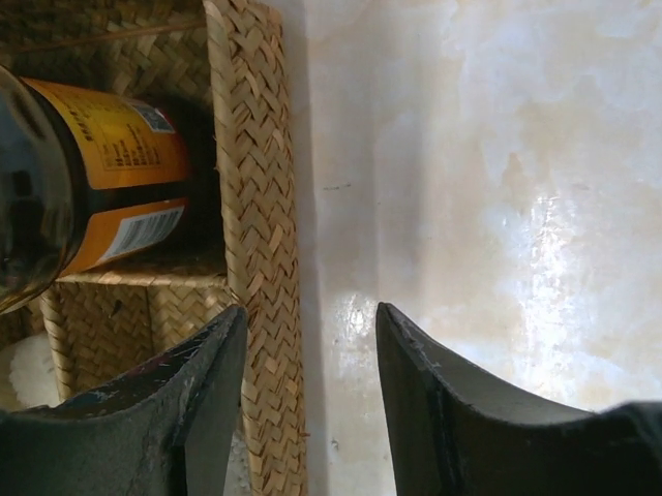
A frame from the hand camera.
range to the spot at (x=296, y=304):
19.4 centimetres
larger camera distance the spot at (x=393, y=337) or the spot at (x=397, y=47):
the spot at (x=397, y=47)
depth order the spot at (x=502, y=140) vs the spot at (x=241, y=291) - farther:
the spot at (x=502, y=140)
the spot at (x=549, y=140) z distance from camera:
17.5 centimetres
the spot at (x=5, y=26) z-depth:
18.6 centimetres
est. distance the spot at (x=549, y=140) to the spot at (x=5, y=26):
23.0 centimetres
